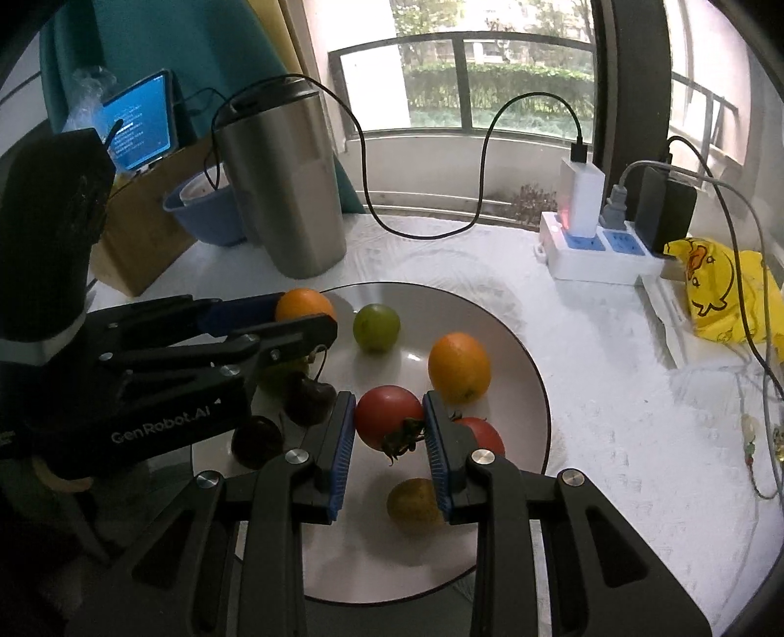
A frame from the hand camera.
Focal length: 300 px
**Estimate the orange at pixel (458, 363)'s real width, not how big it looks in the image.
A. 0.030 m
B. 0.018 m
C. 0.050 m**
A

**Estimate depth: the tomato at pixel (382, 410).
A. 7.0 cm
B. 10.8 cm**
B

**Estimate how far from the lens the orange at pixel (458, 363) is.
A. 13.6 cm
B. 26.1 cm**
A

